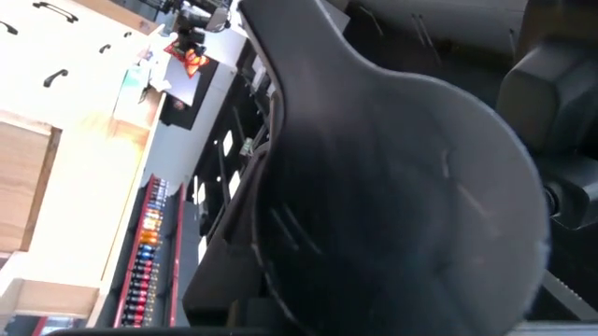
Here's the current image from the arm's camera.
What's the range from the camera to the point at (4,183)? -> 60.1cm
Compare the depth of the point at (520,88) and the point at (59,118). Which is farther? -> the point at (59,118)
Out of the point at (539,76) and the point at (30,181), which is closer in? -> the point at (539,76)
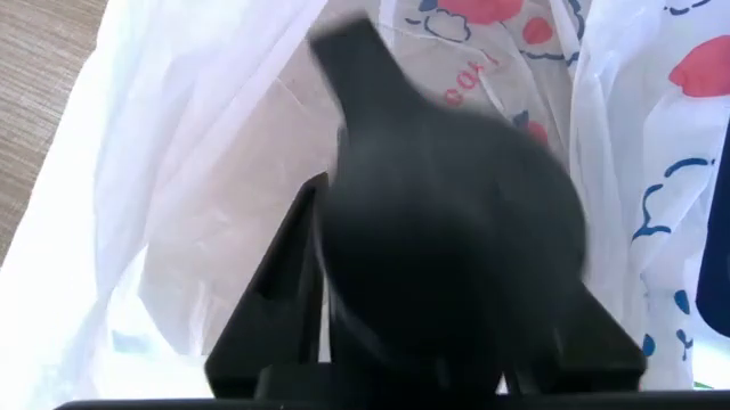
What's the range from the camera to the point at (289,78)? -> 19.9cm
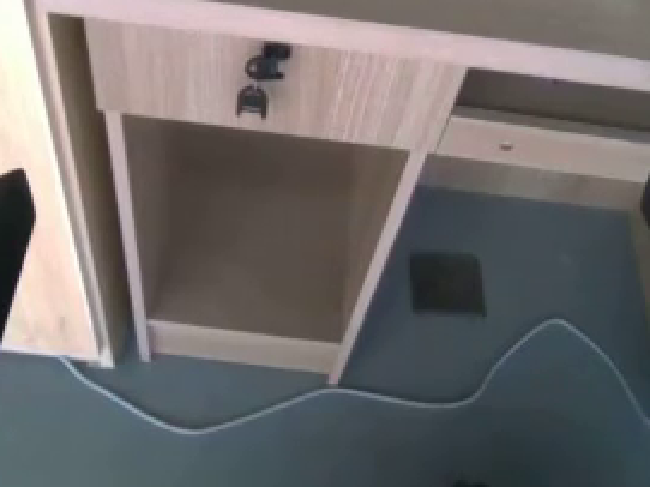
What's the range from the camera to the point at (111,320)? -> 101.8cm
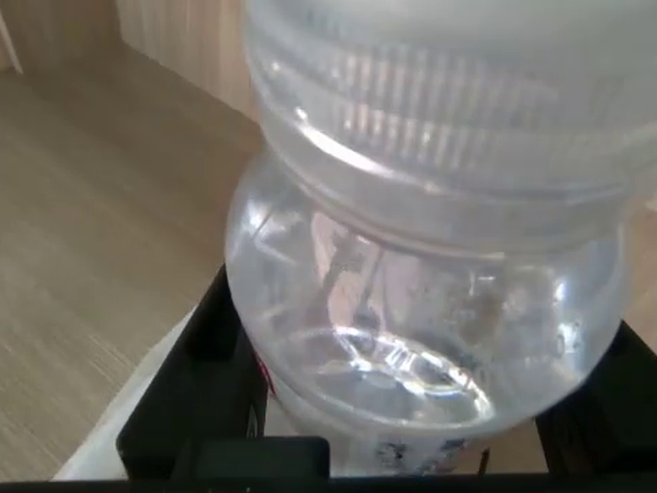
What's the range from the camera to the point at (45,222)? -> 42.7cm
